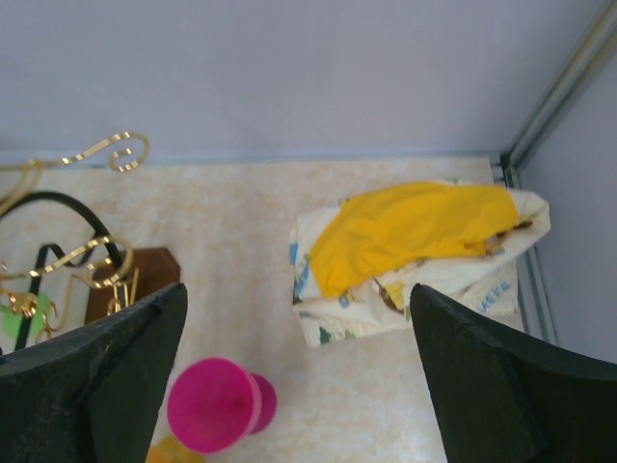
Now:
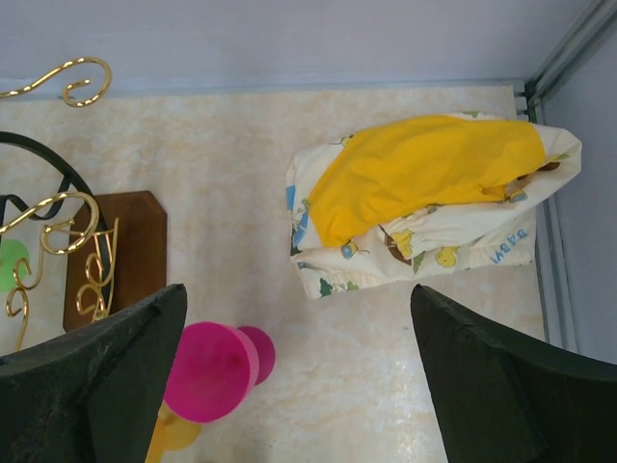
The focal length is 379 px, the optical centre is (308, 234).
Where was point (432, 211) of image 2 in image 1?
[420, 265]
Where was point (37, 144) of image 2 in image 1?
[76, 202]
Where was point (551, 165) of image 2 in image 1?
[526, 224]
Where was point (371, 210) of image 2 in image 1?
[365, 264]
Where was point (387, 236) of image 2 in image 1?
[381, 288]
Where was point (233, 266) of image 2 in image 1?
[239, 316]
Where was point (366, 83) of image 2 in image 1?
[361, 155]
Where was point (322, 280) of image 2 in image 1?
[321, 328]
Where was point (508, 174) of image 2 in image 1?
[485, 230]
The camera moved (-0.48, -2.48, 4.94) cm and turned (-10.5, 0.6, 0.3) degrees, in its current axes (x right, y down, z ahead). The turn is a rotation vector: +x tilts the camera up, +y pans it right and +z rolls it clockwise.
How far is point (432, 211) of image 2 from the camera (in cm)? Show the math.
Same point in image 1: (420, 265)
Lens distortion: small
Corrected for the turn = (420, 265) rotated by (10.5, -0.6, -0.3) degrees = (416, 195)
Parallax in x = 416 - 432 = -16 px
Pixels from centre = 416 - 308 = 108 px
Depth = (focal length * move right - pixels from centre * move ahead) / parallax = (379 * (-0.48) - 108 * 4.94) / (-16) = (-181.92 - 533.52) / (-16) = -715.44 / (-16) = 44.7 cm
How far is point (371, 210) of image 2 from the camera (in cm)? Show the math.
Same point in image 1: (365, 264)
Lens distortion: small
Corrected for the turn = (365, 264) rotated by (10.5, -0.6, -0.3) degrees = (361, 194)
Parallax in y = 194 - 210 = -16 px
Pixels from centre = 194 - 234 = -40 px
Depth = (focal length * move down - pixels from centre * move ahead) / parallax = (379 * (-2.48) - (-40) * 4.94) / (-16) = (-939.92 - (-197.6)) / (-16) = -742.32 / (-16) = 46.4 cm
